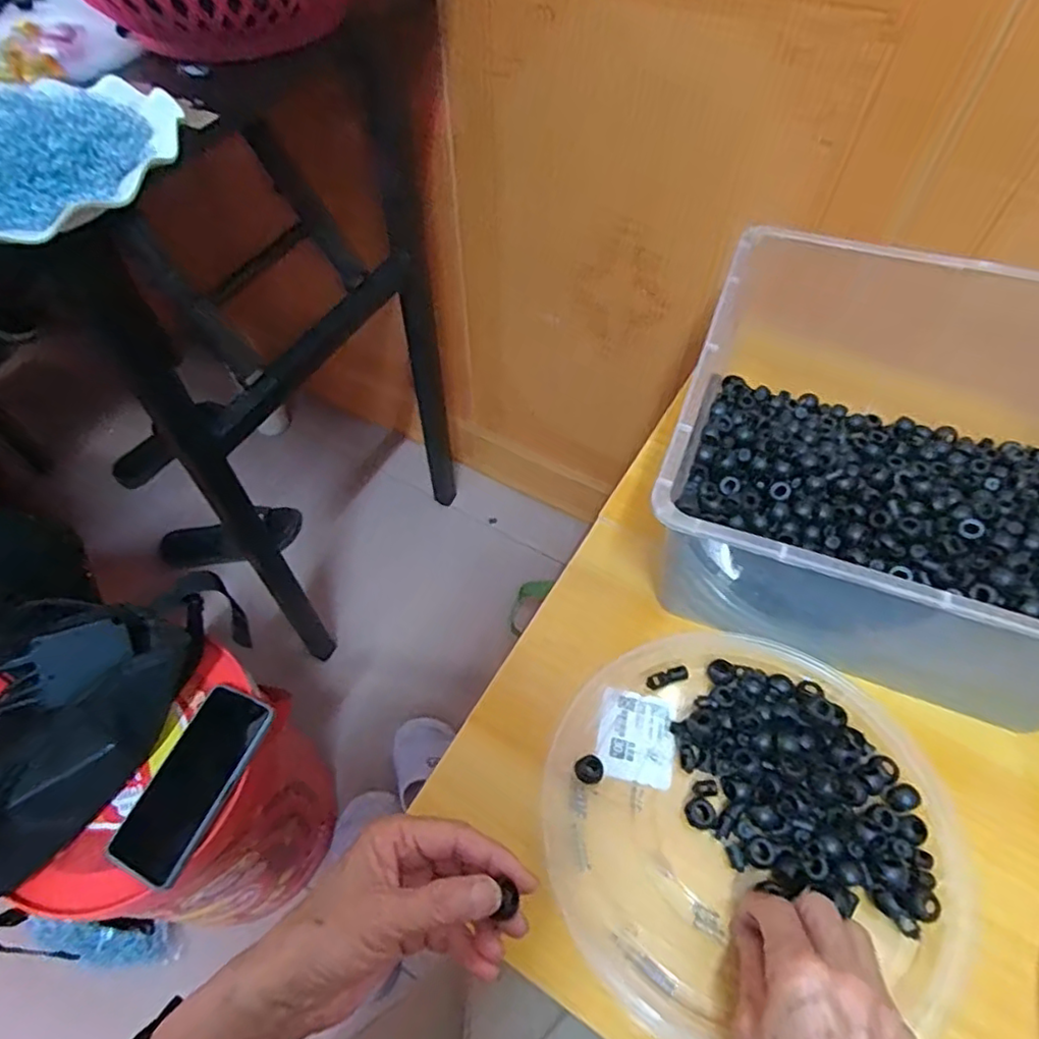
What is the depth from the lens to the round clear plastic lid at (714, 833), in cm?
38.1
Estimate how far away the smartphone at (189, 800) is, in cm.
57.2
